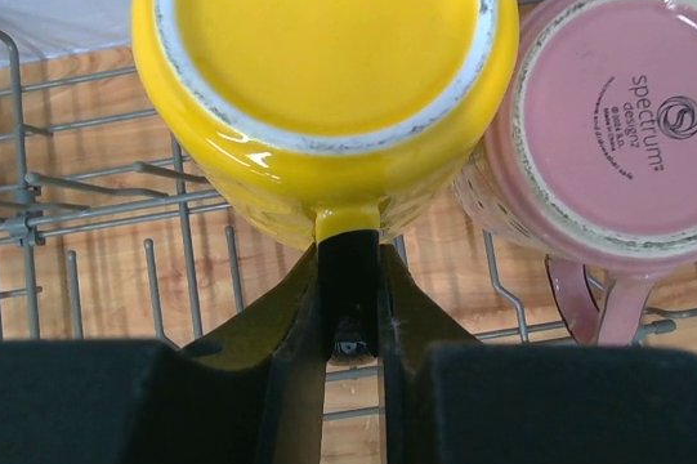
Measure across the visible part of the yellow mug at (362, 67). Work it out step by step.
Real size ≈ 7.5 cm
Endpoints: (137, 67), (514, 67)
Apparent size = 514 - 137 = 377 px
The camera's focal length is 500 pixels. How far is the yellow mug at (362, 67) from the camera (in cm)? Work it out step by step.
Distance = focal length * real size / apparent size = 500 * 7.5 / 377 = 9.9 cm
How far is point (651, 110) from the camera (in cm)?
13.7
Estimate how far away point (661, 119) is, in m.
0.136
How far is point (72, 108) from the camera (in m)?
0.310
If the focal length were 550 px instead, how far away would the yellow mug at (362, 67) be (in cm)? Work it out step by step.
Distance = focal length * real size / apparent size = 550 * 7.5 / 377 = 10.9 cm
